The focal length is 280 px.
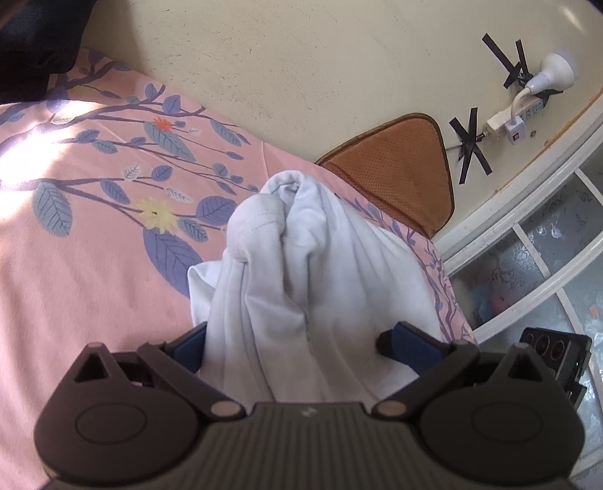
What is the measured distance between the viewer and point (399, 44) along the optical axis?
30.0cm

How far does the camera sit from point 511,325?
547mm

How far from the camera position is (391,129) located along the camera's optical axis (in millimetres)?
414

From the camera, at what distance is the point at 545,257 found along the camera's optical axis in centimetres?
53.5

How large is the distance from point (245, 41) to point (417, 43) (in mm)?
247

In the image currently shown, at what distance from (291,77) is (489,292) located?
2.288ft

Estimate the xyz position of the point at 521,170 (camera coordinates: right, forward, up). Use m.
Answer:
(0.590, 0.579, 0.243)

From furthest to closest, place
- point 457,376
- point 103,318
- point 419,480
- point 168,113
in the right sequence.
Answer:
point 168,113
point 103,318
point 457,376
point 419,480

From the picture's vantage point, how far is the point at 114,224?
0.141 m

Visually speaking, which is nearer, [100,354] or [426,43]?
[100,354]

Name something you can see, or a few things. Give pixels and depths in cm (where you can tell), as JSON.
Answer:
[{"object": "white garment", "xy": [301, 271]}, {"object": "brown cushion", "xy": [399, 176], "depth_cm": 49.5}, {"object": "pink floral bedsheet", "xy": [87, 210], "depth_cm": 13.0}]

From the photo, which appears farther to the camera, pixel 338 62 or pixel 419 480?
pixel 338 62

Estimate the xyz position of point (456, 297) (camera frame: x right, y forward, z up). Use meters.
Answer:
(0.429, 0.722, -0.114)

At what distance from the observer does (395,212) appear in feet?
1.866

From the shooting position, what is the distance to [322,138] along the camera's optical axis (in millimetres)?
419

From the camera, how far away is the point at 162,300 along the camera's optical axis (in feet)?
0.457

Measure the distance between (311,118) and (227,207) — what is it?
238 millimetres

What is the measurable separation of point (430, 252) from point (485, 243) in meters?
0.233
